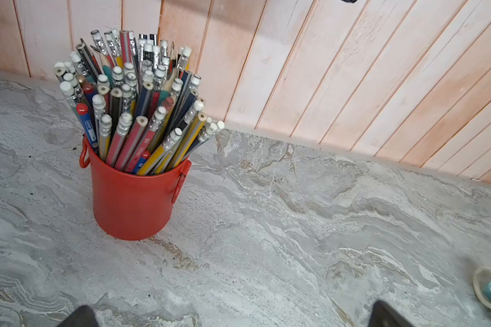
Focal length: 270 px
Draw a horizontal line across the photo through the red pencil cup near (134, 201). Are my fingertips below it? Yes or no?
yes
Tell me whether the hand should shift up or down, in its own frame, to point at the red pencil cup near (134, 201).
down
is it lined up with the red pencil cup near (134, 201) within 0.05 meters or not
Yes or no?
no
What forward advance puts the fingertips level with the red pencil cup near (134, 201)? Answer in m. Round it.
0.15 meters
